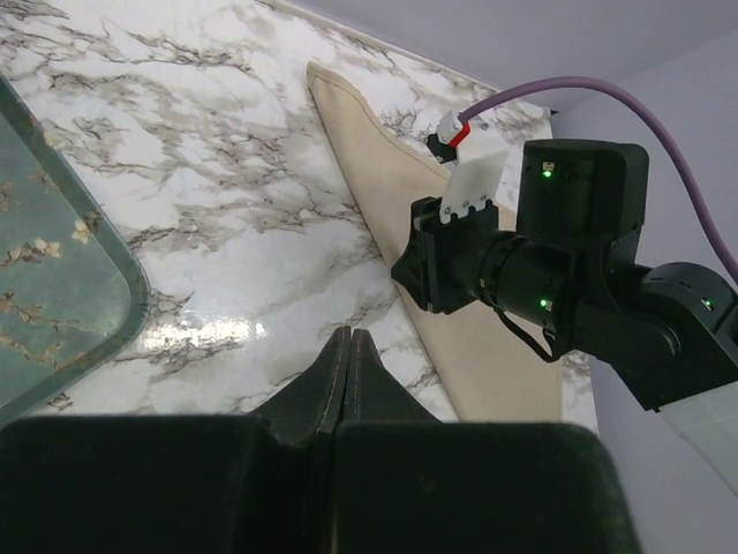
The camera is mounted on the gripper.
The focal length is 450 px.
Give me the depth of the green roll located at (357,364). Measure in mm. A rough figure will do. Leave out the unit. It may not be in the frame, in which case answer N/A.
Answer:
N/A
Kindly provide the distance between the napkin located at (382,185) and point (103,509). Measure in mm. A rough figure will do. Leave out the unit. It may not be in the frame, in which case answer N/A.
Answer:
478
Depth of point (260,39) from the viewer? Measure in mm. A rough figure will do. Leave out the unit.
Answer:
429
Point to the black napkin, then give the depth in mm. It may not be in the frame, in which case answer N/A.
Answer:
N/A
